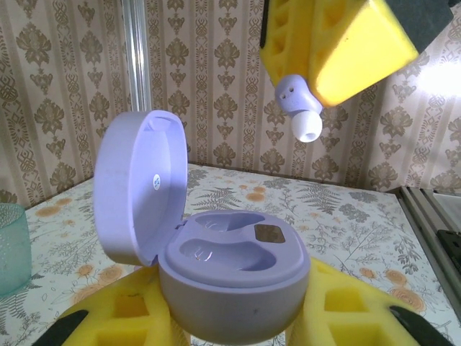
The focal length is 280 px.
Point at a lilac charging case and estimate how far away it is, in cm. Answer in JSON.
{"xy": [256, 261], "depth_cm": 7.2}
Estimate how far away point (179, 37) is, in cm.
73.6
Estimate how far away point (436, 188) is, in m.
0.67
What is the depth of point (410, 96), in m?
0.62
